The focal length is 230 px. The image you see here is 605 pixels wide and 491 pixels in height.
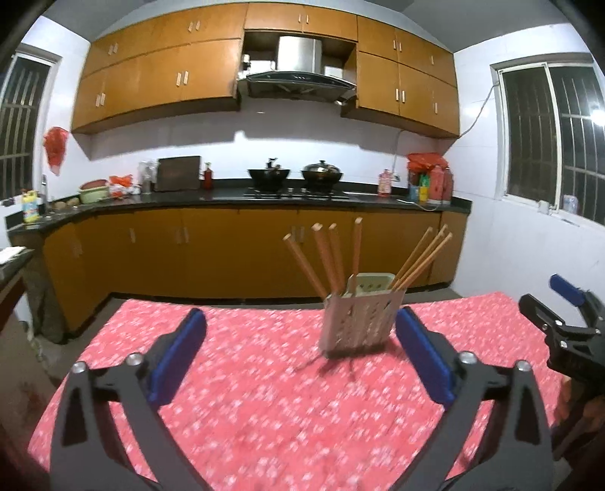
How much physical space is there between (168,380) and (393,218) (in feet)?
5.53

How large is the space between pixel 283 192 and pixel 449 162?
1.70 m

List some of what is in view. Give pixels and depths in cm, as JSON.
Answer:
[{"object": "red flowered tablecloth", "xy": [265, 408], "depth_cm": 27.3}, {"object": "pale slotted utensil holder", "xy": [359, 321], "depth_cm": 36.5}, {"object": "cutting board", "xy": [178, 174], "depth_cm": 168.6}, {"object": "hob", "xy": [296, 194], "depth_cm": 155.4}, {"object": "kitchen counter", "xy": [221, 197], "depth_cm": 142.1}]

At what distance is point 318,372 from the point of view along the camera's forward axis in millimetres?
352

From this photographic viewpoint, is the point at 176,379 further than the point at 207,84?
No

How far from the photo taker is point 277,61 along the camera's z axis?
52.13 inches

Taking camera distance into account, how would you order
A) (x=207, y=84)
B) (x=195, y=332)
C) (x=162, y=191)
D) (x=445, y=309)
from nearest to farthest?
(x=195, y=332) → (x=445, y=309) → (x=207, y=84) → (x=162, y=191)

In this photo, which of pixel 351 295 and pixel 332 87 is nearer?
pixel 351 295

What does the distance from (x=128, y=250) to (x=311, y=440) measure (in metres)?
1.66

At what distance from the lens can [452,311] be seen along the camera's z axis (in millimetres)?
528

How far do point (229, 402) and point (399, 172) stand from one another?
7.464 feet

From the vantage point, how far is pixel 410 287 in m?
1.80

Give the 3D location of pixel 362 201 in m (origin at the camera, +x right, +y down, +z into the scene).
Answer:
(0.407, -0.301, 1.515)

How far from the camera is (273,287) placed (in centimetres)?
159.1

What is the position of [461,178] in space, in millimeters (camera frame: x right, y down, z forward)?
(1503, -641, 1749)

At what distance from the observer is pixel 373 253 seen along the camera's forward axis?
163.7cm

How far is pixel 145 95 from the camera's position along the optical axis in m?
1.16

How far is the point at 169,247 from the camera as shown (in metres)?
1.37
